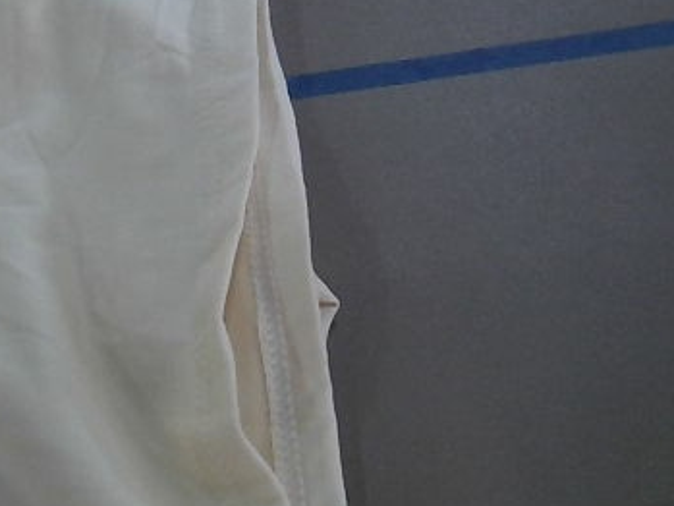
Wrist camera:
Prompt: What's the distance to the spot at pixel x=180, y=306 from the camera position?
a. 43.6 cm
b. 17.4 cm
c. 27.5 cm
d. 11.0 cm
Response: c

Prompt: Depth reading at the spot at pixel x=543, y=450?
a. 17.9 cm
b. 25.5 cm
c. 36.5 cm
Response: b

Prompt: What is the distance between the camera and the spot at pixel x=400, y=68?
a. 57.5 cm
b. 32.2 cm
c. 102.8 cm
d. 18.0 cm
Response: b

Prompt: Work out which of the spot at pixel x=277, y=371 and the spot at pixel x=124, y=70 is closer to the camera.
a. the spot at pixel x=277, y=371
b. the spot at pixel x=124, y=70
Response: a

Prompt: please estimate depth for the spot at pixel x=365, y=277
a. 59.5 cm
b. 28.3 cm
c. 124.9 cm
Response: b

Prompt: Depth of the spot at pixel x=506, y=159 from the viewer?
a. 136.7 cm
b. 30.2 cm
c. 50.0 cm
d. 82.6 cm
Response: b

